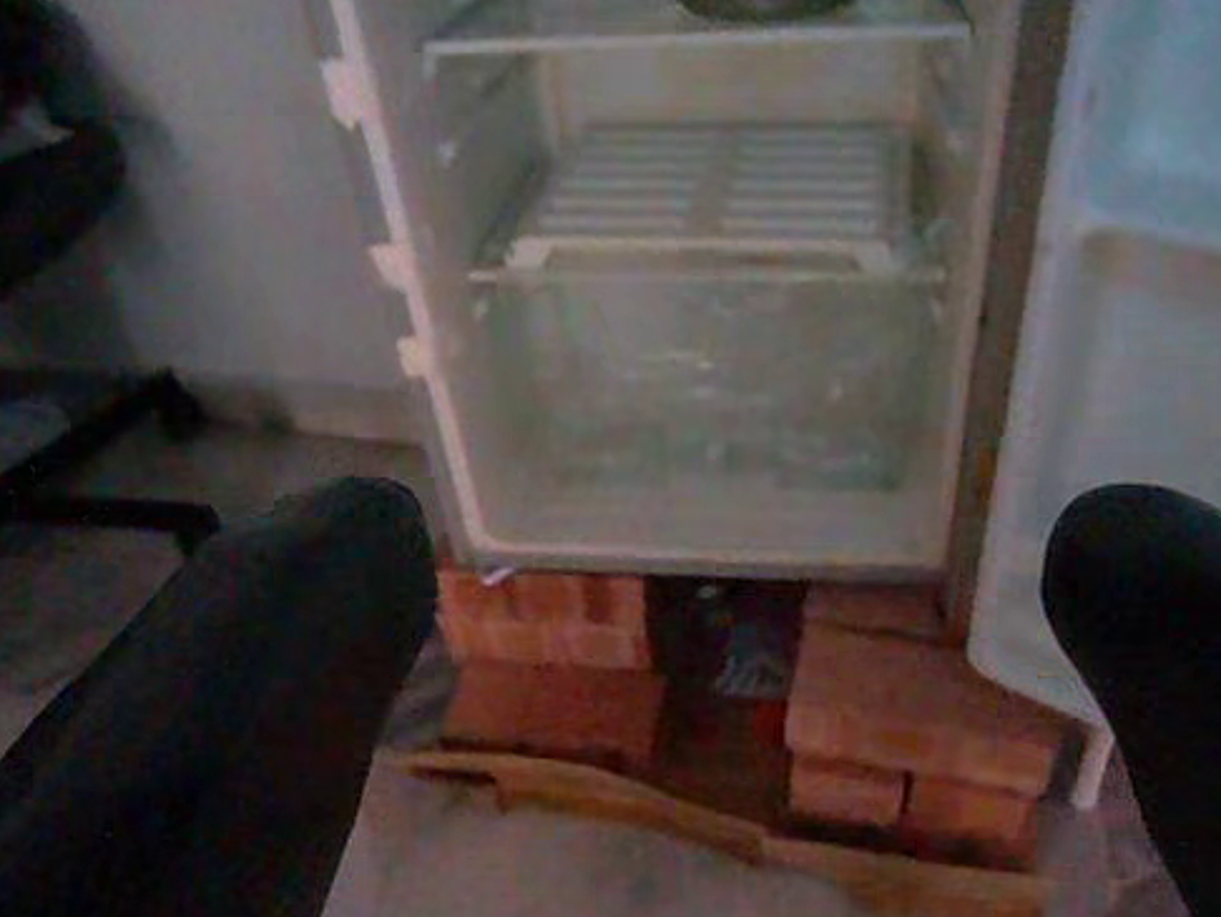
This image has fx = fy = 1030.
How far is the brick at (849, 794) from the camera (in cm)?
83.9
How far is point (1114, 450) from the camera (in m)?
0.64
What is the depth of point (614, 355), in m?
0.89
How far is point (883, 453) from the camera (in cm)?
90.0
